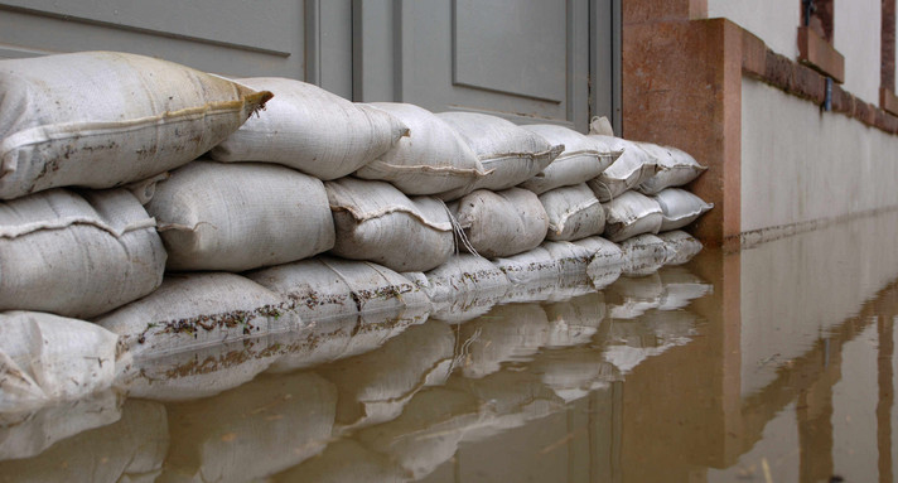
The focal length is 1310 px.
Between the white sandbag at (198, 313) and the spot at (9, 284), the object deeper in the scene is the white sandbag at (198, 313).
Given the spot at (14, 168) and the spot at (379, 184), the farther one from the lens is the spot at (379, 184).
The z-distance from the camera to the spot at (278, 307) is 9 ft.
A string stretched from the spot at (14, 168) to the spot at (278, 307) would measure 2 ft.
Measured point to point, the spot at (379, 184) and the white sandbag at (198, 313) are 2 ft apart.
